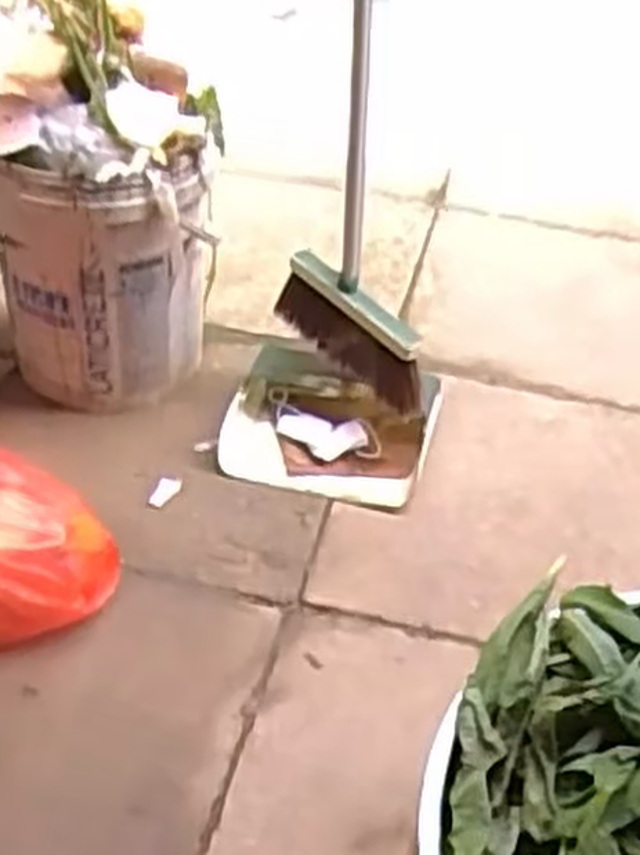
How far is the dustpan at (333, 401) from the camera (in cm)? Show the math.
Edges: (228, 404), (428, 448)
Physical size: about 27.9 cm
Size in the image = sqrt((428 - 228)^2 + (448 - 404)^2) = 205 px
Focal length: about 1080 px
Distance = focal length * physical size / size in the image = 1080 * 27.9 / 205 = 147.0 cm
